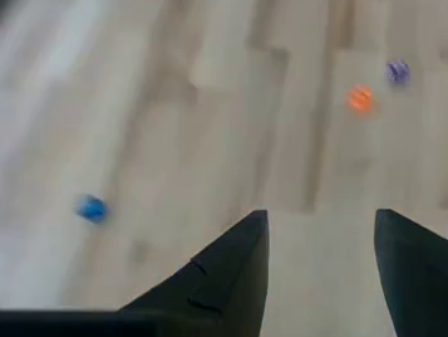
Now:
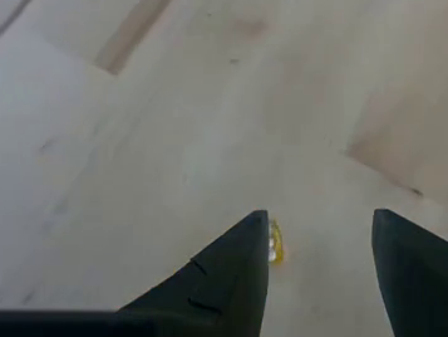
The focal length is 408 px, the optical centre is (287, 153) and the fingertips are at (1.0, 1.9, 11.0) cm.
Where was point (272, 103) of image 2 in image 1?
[392, 195]
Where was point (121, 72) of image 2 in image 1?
[315, 210]
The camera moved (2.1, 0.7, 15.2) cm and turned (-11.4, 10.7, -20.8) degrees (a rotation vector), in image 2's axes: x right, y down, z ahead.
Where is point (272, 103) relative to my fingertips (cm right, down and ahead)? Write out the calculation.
In image 1: (392, 195)
Lens distortion: small
Without the rotation = (392, 195) rotated by (11.4, -10.7, 20.8) degrees = (308, 135)
Shift in x = 308 - 272 = 36 px
Pixels from centre = 308 - 287 = 21 px
Depth = (focal length * move right - pixels from centre * move ahead) / shift = (408 * 2.1 - 21 * 15.2) / 36 = (856.8 - 319.2) / 36 = 537.6 / 36 = 14.9 cm
Right of the camera = (x - centre x) * depth / focal length = (272 - 287) * 14.9 / 408 = -0.5 cm
Down from the camera = (y - centre y) * depth / focal length = (103 - 153) * 14.9 / 408 = -1.8 cm
Offset = (right, down, depth) - fingertips = (-0.5, -1.8, 14.9) - (1.0, 1.9, 11.0) = (-1.5, -3.7, 3.9) cm
Would closing now pinch that exact spot? no
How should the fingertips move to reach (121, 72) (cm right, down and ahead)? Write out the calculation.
In image 1: (315, 210)
Lens distortion: small
Without the rotation = (315, 210) rotated by (11.4, -10.7, 20.8) degrees = (233, 123)
Shift in x = 233 - 121 = 112 px
Pixels from centre = 233 - 287 = -54 px
Depth = (focal length * move right - pixels from centre * move ahead) / shift = (408 * 2.1 - (-54) * 15.2) / 112 = (856.8 - (-820.8)) / 112 = 1677.6 / 112 = 15.0 cm
Right of the camera = (x - centre x) * depth / focal length = (121 - 287) * 15.0 / 408 = -6.1 cm
Down from the camera = (y - centre y) * depth / focal length = (72 - 153) * 15.0 / 408 = -3.0 cm
Offset = (right, down, depth) - fingertips = (-6.1, -3.0, 15.0) - (1.0, 1.9, 11.0) = (-7.1, -4.9, 4.0) cm
Would closing now pinch that exact spot? no
